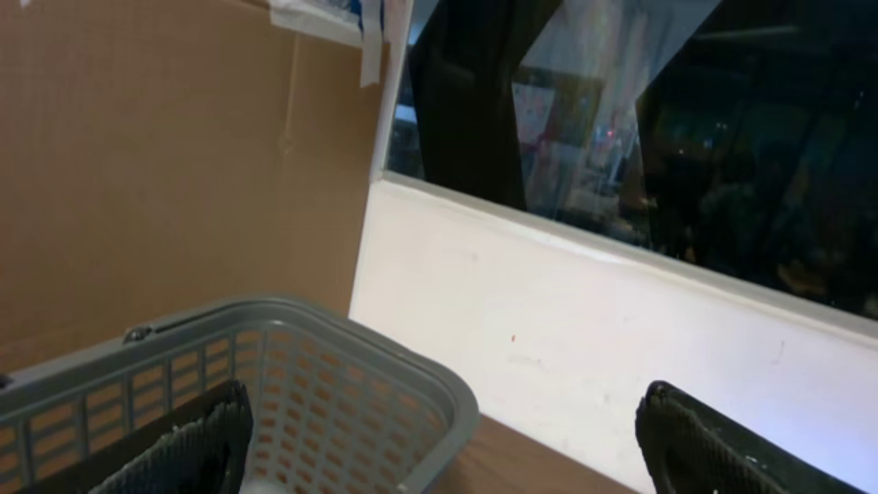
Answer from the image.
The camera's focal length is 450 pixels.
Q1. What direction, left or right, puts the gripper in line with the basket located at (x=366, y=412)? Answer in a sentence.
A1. Relative to the end effector, the basket falls on the left.

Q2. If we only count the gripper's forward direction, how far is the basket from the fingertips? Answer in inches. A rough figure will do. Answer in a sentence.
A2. The gripper's remaining advance to be level with the basket is 11 inches.

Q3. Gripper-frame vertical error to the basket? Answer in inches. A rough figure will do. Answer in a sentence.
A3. The vertical component of the basket's offset from the gripper axis, in the wrist image, is 12 inches down.

